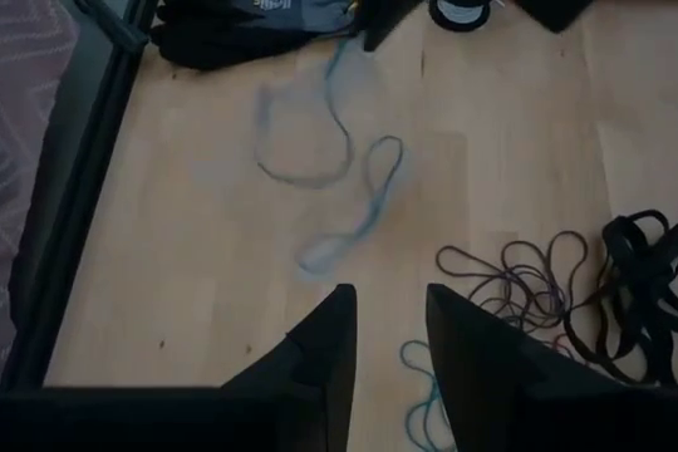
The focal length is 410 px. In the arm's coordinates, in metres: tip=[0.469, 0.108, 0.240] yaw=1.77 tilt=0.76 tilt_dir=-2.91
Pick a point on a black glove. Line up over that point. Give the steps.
Black glove: pixel (207, 38)
Going straight down, the gripper lands at: (380, 370)
Gap right in the picture: about -0.170 m
Gap up in the picture: about 0.321 m
Picture right, in the arm's axes = (cos(yaw), sin(yaw)) = (cos(1.77), sin(1.77)) = (-0.198, 0.980)
Picture up, in the arm's axes = (-sin(yaw), cos(yaw)) = (-0.980, -0.198)
Move = gap right * picture right + gap up * picture up = -0.170 * (-0.198, 0.980) + 0.321 * (-0.980, -0.198) = (-0.281, -0.230) m
Goal = tip + move = (0.469, 0.108) + (-0.281, -0.230) = (0.188, -0.122) m
Distance to move = sqrt((-0.281)^2 + (-0.230)^2) = 0.363 m
Lined up before the move (within 0.02 m)? 0.363 >= 0.02, so no
